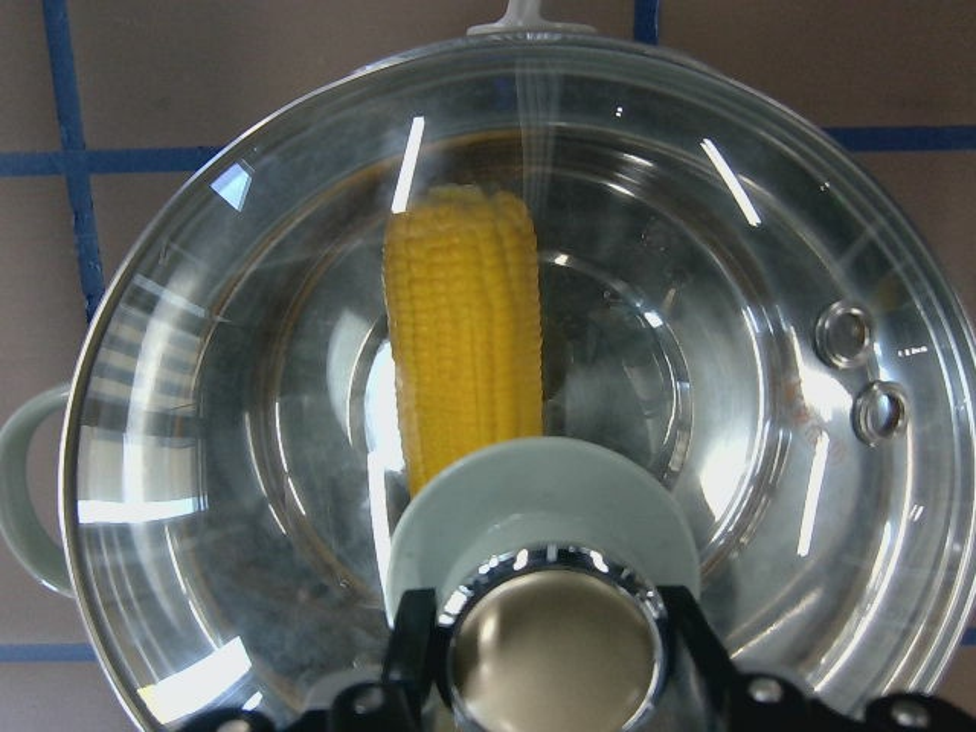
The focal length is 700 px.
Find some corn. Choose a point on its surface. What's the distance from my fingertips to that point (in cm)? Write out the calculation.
Where the fingertips would meet: pixel (545, 626), depth ~ 16.0 cm
Corn: pixel (459, 252), depth ~ 21.0 cm
Ahead = object depth - fingertip depth = 21.0 - 16.0 = 5.0 cm
Right of the fingertips ~ -2.2 cm
Down from the fingertips ~ -9.2 cm
Total distance = sqrt(ahead**2 + right**2 + down**2) = sqrt(5.0**2 + (-2.2)**2 + (-9.2)**2) = 10.7 cm
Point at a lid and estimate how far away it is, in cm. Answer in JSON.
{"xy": [757, 336], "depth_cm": 24.8}
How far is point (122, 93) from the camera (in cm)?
29.1
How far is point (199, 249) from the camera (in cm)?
17.8
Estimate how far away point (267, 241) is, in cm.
19.2
